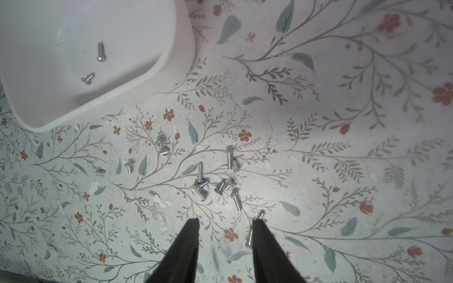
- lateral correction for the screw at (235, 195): right
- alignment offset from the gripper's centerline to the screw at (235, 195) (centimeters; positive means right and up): 1, -6
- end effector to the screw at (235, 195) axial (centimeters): 8
